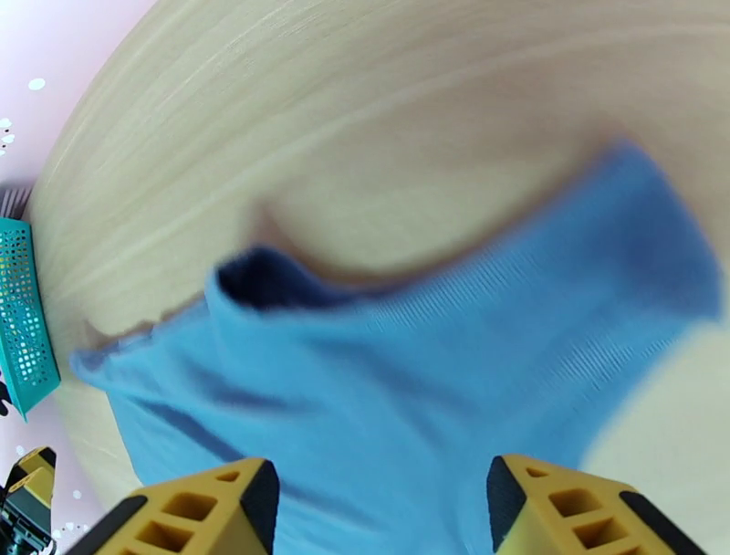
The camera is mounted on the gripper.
the surface at x=124, y=69 ↔ the surface at x=342, y=309 distance (inches): 11.4
distance from camera to the surface at x=198, y=392 (inches): 9.2
the surface at x=124, y=69 camera distance (inches): 9.0
the surface at x=342, y=309 distance from lens (inches): 6.7
sensor-to-surface at x=121, y=486 distance (inches): 15.8
the surface at x=524, y=117-to-surface at x=222, y=284 depth gap (inches): 2.4
3D distance between the surface at x=518, y=140 and the surface at x=524, y=117 (inches): 0.4
